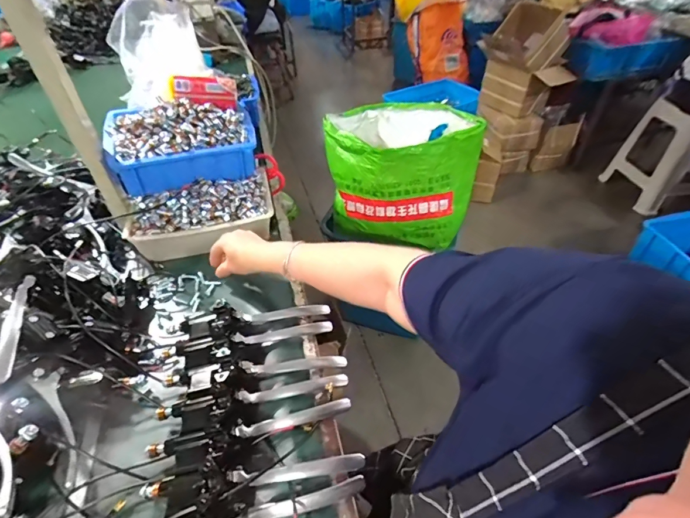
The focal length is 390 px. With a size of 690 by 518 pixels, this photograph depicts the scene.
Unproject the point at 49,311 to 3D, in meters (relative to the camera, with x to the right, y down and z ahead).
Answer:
(-0.421, 0.075, 0.551)

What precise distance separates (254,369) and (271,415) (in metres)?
0.062

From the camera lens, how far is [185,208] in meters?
0.659

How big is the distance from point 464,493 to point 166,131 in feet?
2.199

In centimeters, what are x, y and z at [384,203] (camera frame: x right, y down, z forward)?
(10.4, -14.8, 102.2)

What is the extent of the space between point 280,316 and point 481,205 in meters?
1.781

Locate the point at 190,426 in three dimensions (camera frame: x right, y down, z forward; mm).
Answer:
(-180, 194, 449)

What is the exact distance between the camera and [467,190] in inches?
41.53

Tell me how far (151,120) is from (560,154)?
2428 millimetres

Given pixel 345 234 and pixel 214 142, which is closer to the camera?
pixel 214 142

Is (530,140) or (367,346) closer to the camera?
(367,346)

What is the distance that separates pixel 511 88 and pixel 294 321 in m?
2.135

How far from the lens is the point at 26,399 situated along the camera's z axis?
1.411 ft

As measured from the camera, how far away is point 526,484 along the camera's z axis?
9.09 inches

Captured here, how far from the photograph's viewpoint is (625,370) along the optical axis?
0.672 feet

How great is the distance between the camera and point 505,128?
7.352ft

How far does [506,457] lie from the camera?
9.64 inches

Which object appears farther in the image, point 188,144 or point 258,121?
point 258,121

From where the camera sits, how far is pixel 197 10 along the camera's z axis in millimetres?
1517

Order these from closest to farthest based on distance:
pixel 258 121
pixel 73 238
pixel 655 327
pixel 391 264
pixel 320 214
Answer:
pixel 655 327, pixel 391 264, pixel 73 238, pixel 258 121, pixel 320 214

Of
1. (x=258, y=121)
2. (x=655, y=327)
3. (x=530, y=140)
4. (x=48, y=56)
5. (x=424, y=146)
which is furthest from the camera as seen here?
(x=530, y=140)

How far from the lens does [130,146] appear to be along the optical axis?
64.5cm

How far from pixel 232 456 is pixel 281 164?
196.3 cm
